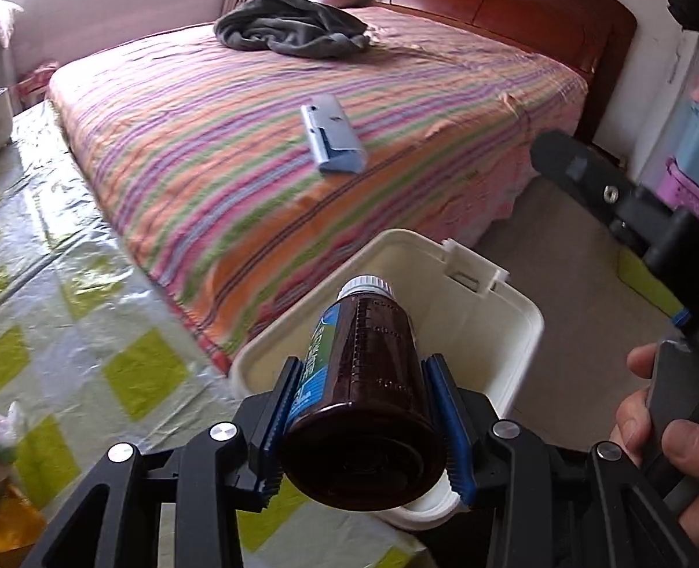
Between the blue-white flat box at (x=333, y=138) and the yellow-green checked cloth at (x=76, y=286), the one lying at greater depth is the blue-white flat box.
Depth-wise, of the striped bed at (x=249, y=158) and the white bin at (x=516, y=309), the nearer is the white bin.
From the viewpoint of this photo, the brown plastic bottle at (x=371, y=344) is 4 inches away.
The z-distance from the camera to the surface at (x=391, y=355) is 4 inches.
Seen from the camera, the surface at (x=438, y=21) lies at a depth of 65 inches.
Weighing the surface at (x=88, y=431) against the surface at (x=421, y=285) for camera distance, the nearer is the surface at (x=88, y=431).
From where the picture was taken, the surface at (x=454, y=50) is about 43 inches away.
